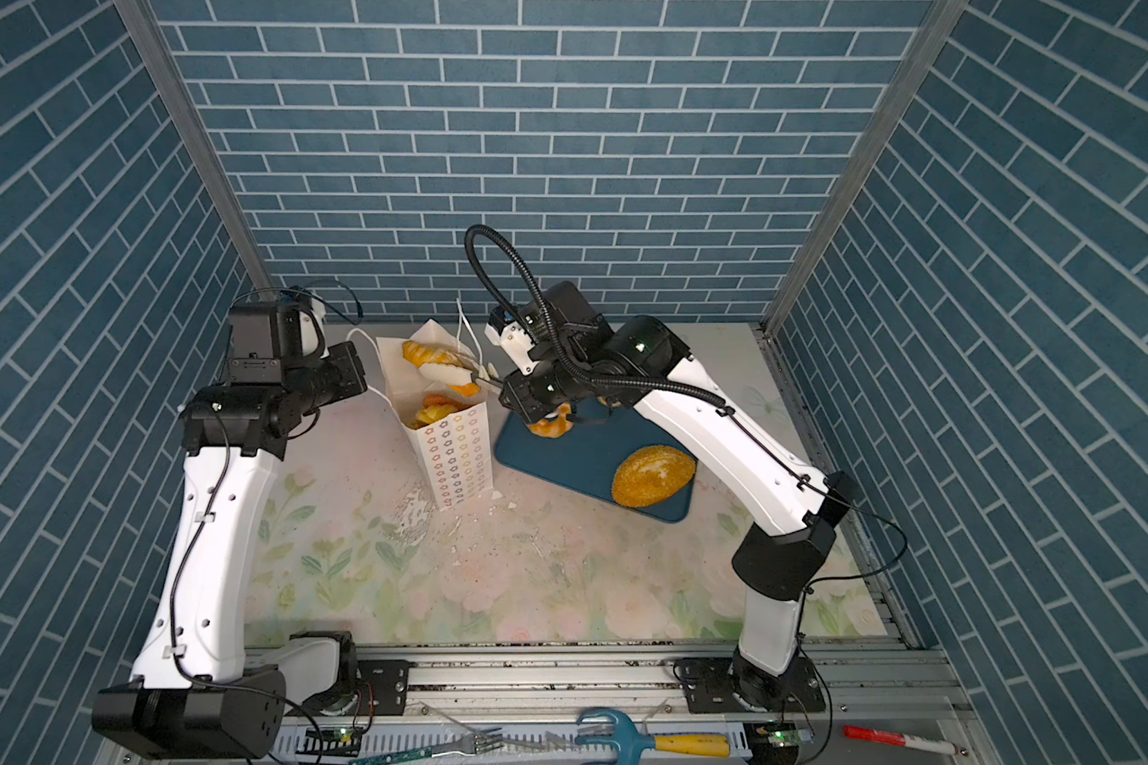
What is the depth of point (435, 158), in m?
0.963
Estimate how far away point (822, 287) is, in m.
1.096
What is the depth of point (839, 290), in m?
1.032
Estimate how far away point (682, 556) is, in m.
0.885
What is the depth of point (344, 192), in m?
1.017
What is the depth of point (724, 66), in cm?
84.1
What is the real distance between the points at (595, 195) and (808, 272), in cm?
53.0
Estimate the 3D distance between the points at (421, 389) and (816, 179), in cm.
87.3
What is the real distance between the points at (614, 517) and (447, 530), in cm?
30.5
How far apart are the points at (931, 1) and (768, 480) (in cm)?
83.6
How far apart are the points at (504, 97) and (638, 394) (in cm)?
63.9
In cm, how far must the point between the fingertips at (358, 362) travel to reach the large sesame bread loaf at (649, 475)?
54.6
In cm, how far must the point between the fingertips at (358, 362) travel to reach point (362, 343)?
4.7
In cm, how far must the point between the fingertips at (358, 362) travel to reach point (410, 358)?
10.5
